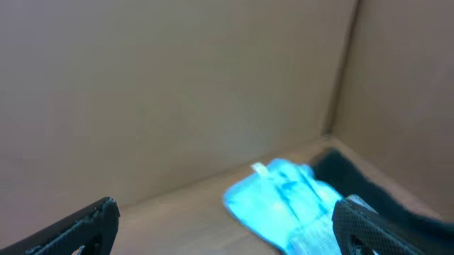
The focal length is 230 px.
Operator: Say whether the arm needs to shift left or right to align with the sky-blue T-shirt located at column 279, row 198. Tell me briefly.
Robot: Confirmed: right.
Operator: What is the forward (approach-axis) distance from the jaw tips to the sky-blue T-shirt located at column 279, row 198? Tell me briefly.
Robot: Approx. 31.8 cm.
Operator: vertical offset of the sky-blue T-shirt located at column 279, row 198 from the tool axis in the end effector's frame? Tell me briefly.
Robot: The gripper should go 27.9 cm down.
